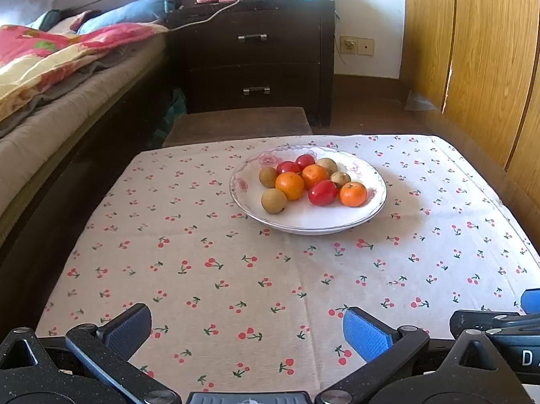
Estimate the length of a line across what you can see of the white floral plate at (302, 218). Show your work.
True size ≈ 18.4 cm
Opposite edges: (230, 178), (384, 202)
Apparent size = √((384 - 230)² + (202 - 178)²) = 156 px
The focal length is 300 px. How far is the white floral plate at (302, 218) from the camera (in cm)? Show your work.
Depth = focal length · true size / apparent size = 300 · 18.4 / 156 = 35.4 cm
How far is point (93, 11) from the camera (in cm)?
85.3
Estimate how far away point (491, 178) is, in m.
0.724
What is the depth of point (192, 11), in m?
0.756
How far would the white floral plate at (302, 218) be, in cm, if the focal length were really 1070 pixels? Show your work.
Depth = focal length · true size / apparent size = 1070 · 18.4 / 156 = 126.2 cm
